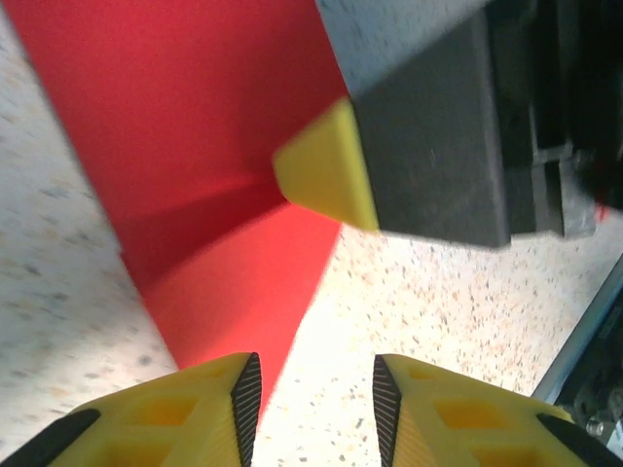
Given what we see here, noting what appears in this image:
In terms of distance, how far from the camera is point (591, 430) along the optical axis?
303 millimetres

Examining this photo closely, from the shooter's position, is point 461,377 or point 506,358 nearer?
point 461,377

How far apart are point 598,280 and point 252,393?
375mm

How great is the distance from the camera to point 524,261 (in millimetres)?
276

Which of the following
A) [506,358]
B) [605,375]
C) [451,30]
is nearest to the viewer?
[451,30]

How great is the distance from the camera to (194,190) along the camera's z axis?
15.0 centimetres

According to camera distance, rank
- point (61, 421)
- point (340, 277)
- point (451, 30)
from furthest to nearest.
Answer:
1. point (340, 277)
2. point (451, 30)
3. point (61, 421)

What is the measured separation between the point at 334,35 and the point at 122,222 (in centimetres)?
13.7

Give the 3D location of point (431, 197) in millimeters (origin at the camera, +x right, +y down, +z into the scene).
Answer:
(31, -9, 98)

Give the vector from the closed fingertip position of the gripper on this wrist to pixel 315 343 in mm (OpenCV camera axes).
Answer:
(1, 18, 85)

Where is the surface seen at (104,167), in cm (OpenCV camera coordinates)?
(-7.4, -2.3, 13.4)

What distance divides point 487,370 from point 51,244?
252 millimetres

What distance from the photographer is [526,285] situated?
27.6 cm

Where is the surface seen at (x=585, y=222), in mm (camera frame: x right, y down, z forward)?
(75, -3, 103)

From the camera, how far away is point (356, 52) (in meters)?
0.199

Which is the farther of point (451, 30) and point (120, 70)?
point (120, 70)

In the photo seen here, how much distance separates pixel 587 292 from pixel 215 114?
34.6cm

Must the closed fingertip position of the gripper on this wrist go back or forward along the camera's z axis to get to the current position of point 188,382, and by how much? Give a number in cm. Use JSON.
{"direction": "back", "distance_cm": 2.1}

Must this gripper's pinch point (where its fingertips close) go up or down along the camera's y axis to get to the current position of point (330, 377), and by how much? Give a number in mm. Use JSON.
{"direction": "down", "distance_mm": 35}

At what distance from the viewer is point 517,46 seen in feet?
0.306

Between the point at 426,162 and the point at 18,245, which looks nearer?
the point at 426,162

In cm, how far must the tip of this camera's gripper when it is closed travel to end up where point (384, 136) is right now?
6.1

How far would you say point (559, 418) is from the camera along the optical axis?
60 mm

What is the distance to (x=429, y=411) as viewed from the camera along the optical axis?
0.064 meters

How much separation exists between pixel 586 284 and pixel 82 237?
37.9 cm

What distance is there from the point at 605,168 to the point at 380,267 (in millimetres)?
117

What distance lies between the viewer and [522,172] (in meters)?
0.099
